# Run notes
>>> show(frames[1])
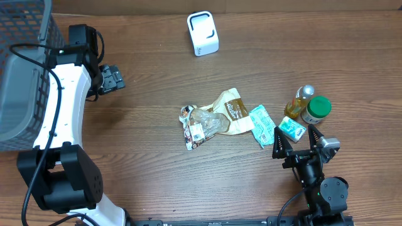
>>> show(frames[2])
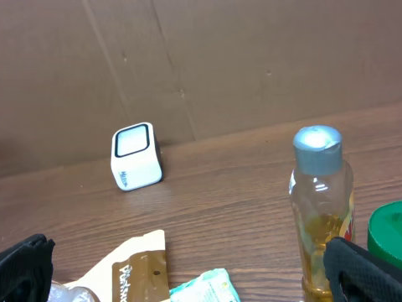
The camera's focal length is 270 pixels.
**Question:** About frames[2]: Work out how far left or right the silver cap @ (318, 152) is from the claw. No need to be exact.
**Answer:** Right 3 inches

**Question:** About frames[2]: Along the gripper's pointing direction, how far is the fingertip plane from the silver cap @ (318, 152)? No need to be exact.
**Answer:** 3 inches

